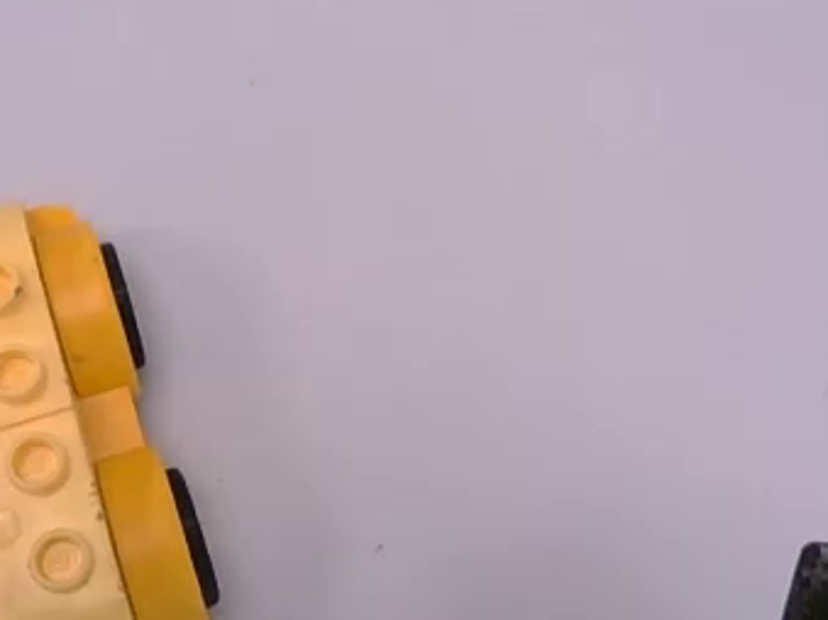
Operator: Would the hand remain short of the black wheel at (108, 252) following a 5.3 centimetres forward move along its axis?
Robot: Yep.
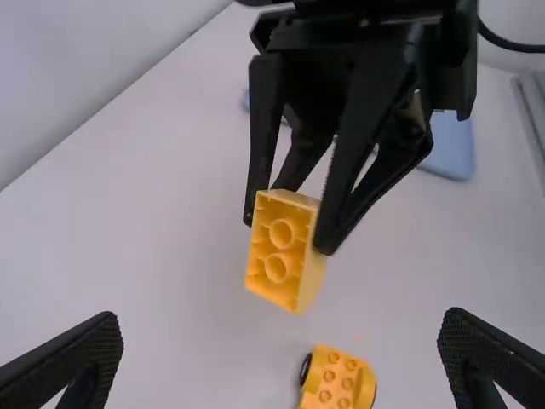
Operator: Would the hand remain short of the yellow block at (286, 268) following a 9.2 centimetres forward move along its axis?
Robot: Nope.
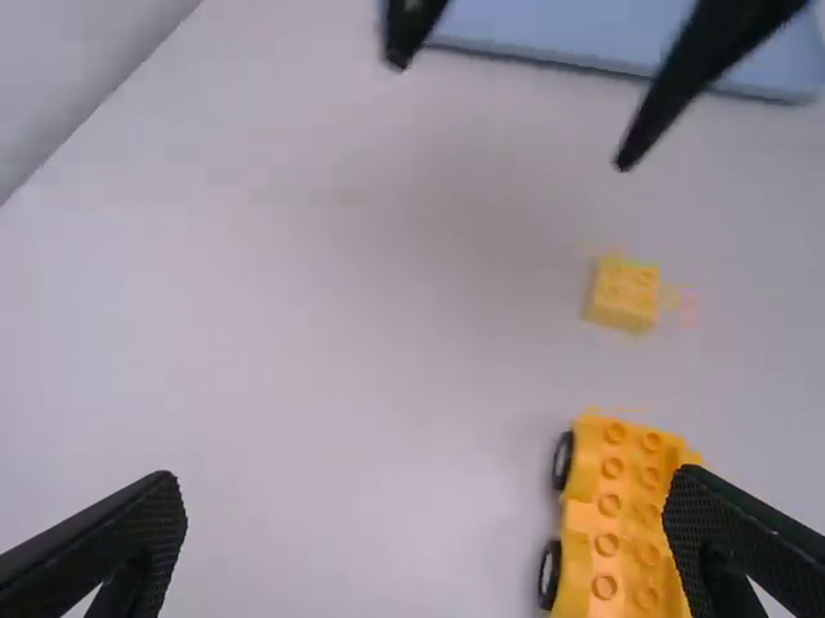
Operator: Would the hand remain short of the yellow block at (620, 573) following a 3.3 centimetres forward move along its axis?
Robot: Yep.
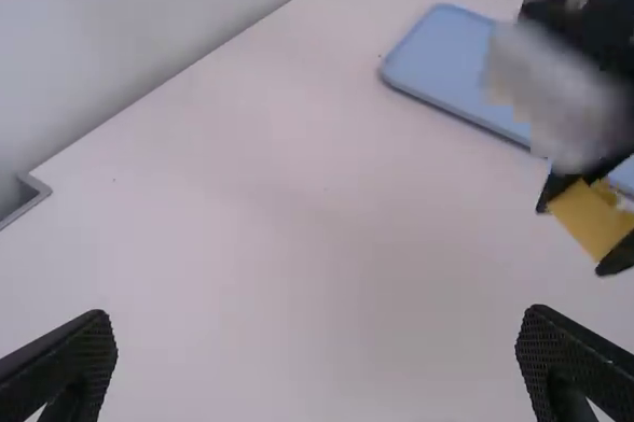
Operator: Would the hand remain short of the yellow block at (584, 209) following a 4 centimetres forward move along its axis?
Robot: Yep.
